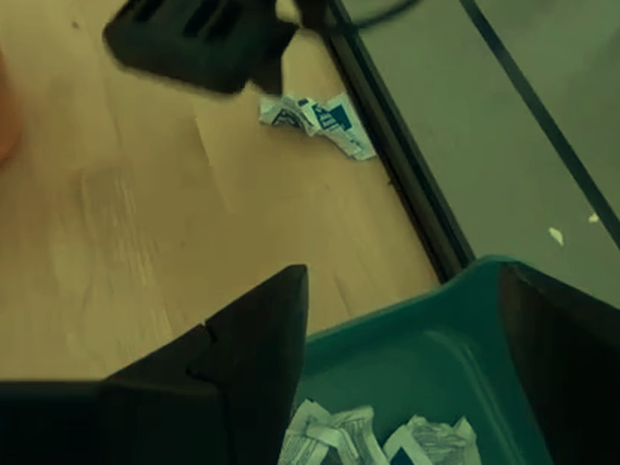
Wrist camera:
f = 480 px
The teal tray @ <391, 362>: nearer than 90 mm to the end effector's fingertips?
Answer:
No
